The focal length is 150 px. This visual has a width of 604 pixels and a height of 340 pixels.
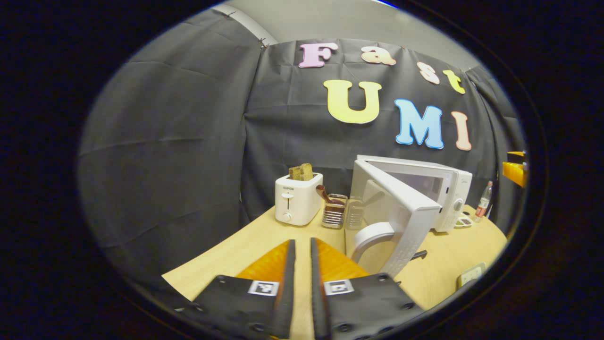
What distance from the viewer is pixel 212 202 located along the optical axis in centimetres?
65.0

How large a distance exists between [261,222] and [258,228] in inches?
1.85

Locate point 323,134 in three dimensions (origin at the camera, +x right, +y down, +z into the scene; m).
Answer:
(0.115, -0.251, 0.818)

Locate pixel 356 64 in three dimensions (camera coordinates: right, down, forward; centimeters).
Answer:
(36.8, -84.8, 72.8)

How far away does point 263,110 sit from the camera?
0.83m

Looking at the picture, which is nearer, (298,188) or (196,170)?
(298,188)

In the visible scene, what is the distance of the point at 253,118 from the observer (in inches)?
32.92

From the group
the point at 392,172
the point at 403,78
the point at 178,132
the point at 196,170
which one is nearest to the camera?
the point at 392,172

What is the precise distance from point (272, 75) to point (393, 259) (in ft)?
3.75

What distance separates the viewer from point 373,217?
0.18 metres

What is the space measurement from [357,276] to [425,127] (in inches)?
39.82

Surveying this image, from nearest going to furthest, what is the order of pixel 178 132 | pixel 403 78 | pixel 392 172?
pixel 392 172 → pixel 178 132 → pixel 403 78

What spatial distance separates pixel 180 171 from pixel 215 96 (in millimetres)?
457

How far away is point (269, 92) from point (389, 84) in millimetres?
783

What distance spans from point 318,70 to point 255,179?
92.2cm

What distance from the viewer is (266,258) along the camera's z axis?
0.318ft

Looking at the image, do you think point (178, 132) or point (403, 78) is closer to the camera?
point (178, 132)

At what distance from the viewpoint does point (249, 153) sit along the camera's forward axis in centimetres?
86.7

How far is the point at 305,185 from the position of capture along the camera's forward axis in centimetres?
47.5

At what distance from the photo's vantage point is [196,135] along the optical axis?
1.771ft

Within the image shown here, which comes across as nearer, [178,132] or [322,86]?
[178,132]

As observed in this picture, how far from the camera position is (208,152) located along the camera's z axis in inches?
24.44

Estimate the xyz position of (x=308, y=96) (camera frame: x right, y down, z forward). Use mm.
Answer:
(32, -530, 799)
